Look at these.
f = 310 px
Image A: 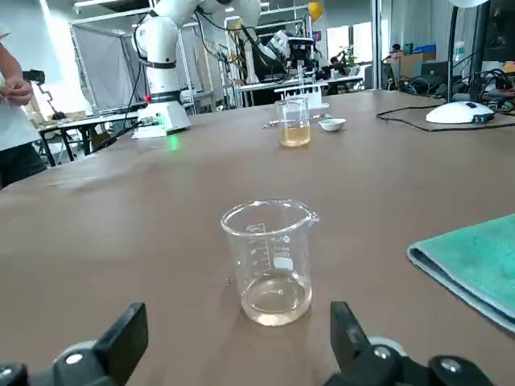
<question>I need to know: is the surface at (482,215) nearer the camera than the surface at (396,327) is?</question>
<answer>no</answer>
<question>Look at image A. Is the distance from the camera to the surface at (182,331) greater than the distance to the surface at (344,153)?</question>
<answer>no</answer>
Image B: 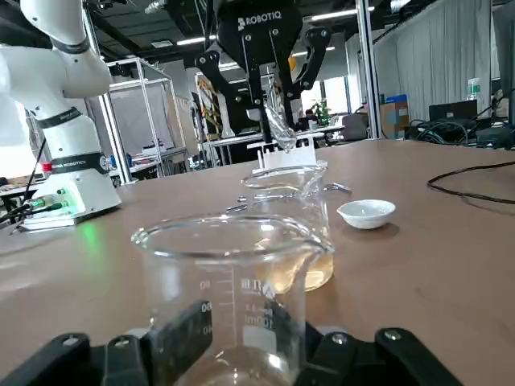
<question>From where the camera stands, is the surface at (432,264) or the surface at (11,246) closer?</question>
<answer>the surface at (432,264)</answer>
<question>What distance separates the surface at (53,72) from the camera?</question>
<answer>67.7 cm</answer>
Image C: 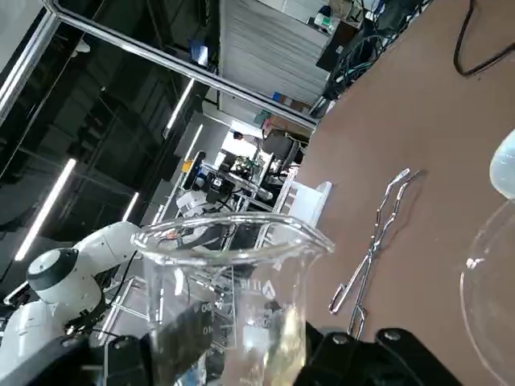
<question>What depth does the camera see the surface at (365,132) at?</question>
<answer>65.8 cm</answer>
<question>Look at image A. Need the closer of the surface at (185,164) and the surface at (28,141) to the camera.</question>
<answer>the surface at (185,164)</answer>
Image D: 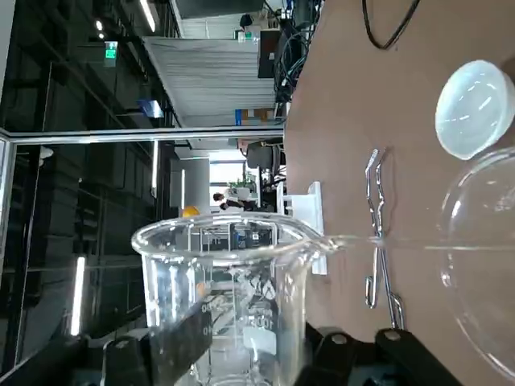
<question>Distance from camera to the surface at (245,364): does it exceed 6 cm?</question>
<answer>yes</answer>
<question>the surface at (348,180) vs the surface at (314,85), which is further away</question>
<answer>the surface at (314,85)</answer>
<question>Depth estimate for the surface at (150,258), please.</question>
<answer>9.8 cm</answer>
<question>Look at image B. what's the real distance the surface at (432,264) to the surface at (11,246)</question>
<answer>72.2 cm</answer>
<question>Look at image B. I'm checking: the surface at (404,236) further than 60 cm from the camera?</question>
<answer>no</answer>
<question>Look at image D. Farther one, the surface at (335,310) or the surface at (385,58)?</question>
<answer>the surface at (335,310)</answer>
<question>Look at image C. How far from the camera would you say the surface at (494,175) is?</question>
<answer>23.4 cm</answer>
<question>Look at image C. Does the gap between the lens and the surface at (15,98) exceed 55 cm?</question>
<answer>yes</answer>
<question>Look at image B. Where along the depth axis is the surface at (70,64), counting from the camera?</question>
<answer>70.3 cm</answer>
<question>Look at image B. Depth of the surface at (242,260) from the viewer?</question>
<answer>11.7 cm</answer>
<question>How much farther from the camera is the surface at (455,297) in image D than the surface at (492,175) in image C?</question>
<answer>4.2 cm</answer>
